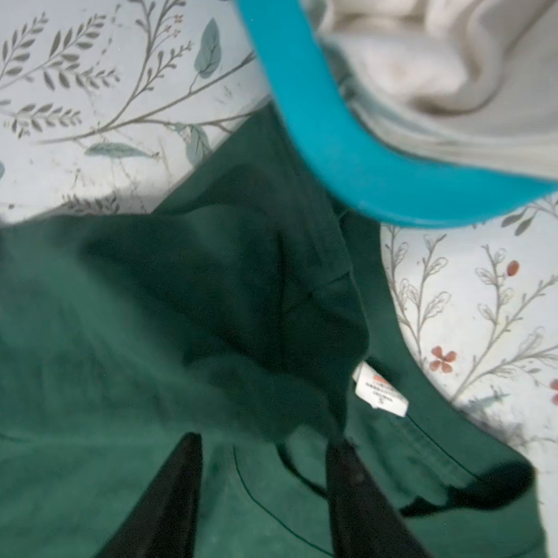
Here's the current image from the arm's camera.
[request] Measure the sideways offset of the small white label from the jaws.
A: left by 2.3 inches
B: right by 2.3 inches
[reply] B
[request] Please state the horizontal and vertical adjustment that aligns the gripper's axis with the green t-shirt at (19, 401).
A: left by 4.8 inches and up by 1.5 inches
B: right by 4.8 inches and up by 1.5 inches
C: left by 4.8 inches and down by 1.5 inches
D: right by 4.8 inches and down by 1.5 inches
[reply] C
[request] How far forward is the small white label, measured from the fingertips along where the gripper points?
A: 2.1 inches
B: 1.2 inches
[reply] A
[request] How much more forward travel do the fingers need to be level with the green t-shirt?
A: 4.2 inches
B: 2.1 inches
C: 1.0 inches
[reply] B
